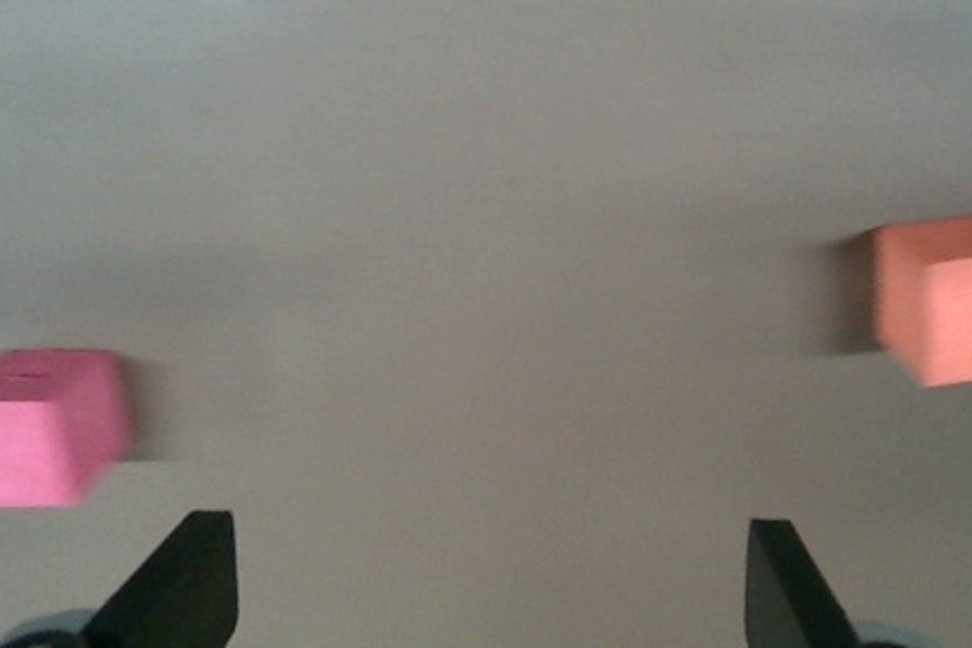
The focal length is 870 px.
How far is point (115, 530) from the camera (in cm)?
50.3
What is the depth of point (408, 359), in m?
0.470
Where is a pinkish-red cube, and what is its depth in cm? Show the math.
Position in the image: (34, 424)
Edge pixels: (26, 350), (26, 505)
Apparent size = 505 − 350 = 155 px
Actual size ≈ 8.0 cm
Depth = focal length × actual size ÷ apparent size = 870 × 8.0 ÷ 155 = 44.9 cm
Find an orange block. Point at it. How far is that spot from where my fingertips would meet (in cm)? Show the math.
Where the fingertips would meet: at (492, 567), depth ≈ 16.4 cm
Orange block: at (966, 285), depth ≈ 39.6 cm
Forward = object depth − fingertip depth = 39.6 − 16.4 = 23.2 cm
Right of the fingertips ≈ 20.3 cm
Down from the fingertips ≈ -4.0 cm
Distance = √(forward² + right² + down²) = √(23.2² + 20.3² + (-4.0)²) = 31.1 cm
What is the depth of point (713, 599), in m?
0.516
